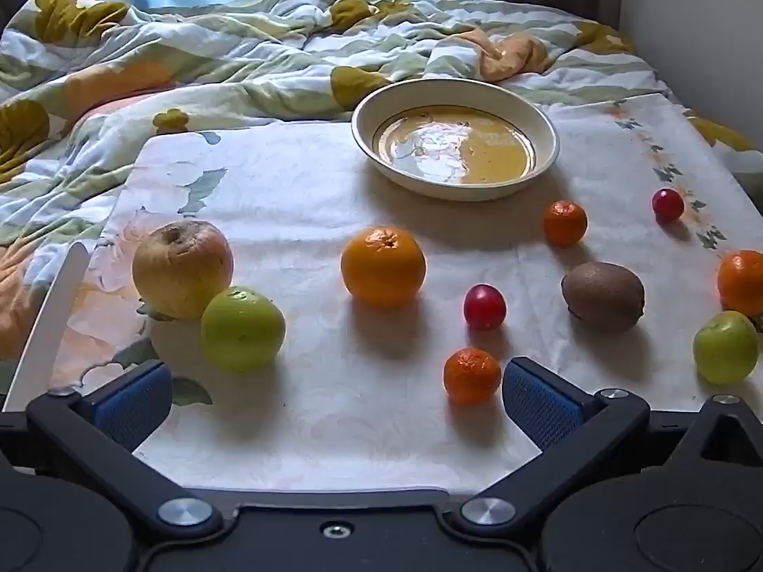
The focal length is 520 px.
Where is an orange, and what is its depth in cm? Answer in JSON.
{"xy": [380, 261], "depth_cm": 33.0}
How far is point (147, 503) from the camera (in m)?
0.06
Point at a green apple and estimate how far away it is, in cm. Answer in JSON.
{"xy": [242, 327], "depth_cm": 30.0}
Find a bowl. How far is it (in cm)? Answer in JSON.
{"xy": [404, 96], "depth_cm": 52.3}
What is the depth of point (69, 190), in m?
0.77
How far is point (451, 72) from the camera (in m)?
0.88
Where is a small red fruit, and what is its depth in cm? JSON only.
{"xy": [484, 305], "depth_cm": 32.6}
